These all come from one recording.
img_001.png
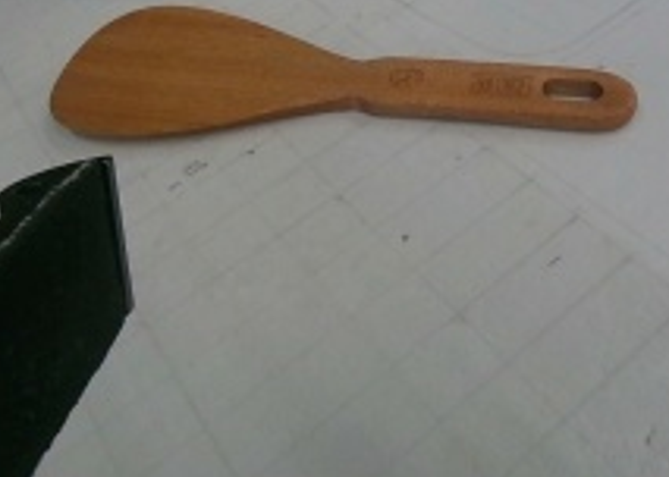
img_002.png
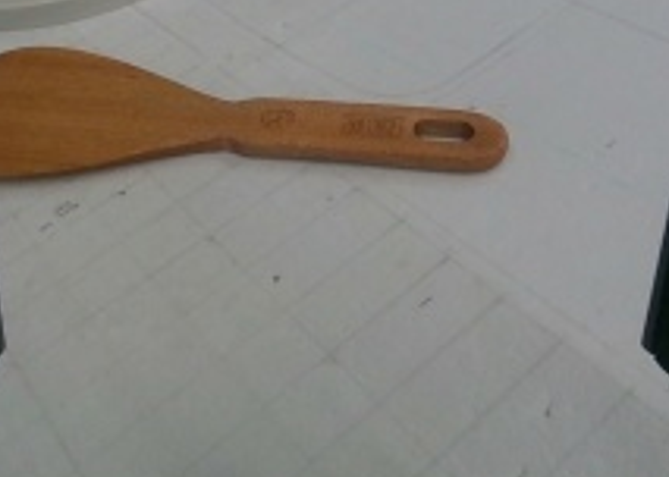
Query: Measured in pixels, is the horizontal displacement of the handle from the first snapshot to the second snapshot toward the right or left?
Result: Left
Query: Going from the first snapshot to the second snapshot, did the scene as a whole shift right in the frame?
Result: No
